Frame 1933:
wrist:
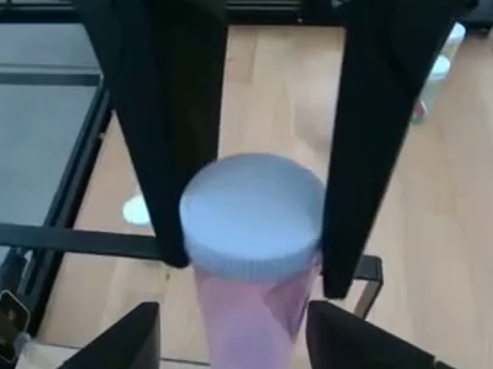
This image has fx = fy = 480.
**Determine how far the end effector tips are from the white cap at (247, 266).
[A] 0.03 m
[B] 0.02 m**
A

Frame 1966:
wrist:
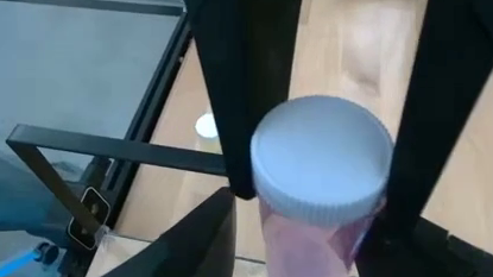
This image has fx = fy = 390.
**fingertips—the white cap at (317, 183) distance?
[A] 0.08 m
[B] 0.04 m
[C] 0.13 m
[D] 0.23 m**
B

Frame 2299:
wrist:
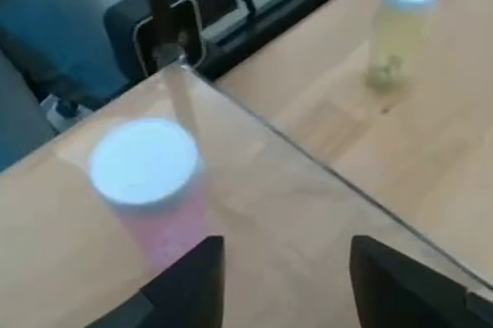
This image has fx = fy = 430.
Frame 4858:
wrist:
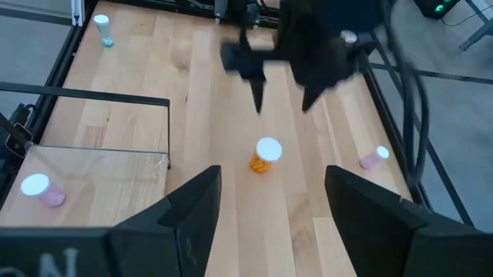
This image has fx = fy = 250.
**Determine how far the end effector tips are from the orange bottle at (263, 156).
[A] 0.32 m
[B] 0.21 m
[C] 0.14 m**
A

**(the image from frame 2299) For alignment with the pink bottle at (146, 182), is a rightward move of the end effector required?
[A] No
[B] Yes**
A

